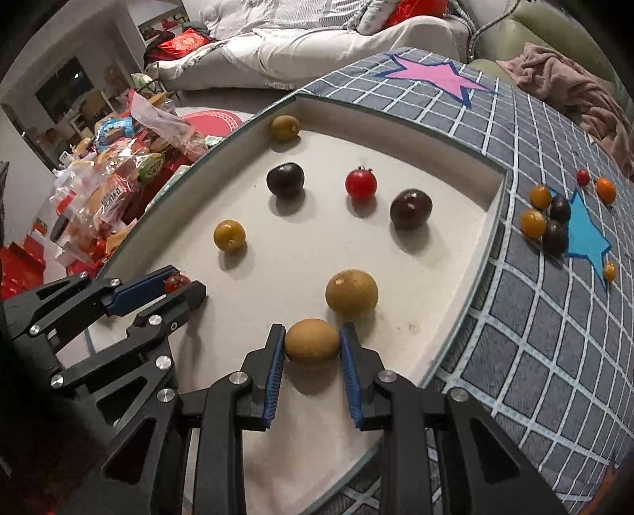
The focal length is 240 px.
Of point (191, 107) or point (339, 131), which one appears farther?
point (191, 107)

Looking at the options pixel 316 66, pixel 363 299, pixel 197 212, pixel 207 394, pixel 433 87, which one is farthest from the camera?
pixel 316 66

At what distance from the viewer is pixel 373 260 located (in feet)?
0.479

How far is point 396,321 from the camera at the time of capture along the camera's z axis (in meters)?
0.129

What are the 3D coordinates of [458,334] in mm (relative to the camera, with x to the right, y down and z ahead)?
(86, 37, 121)

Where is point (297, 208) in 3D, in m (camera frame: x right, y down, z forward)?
(-0.010, -0.045, 0.171)

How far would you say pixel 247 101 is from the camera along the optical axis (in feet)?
4.499

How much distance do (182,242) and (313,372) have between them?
141 mm

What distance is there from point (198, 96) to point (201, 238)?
2.421 meters

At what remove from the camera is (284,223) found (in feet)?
0.549

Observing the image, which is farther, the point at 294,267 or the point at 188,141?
the point at 188,141

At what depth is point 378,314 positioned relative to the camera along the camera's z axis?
132mm

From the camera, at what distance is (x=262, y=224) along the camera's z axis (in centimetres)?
17.0

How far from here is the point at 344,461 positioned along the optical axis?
3.95 inches

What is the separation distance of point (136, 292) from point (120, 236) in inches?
15.97

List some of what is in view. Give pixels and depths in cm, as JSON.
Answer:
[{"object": "tan fruit", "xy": [312, 343], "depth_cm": 10.6}]

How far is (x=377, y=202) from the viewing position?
0.538ft
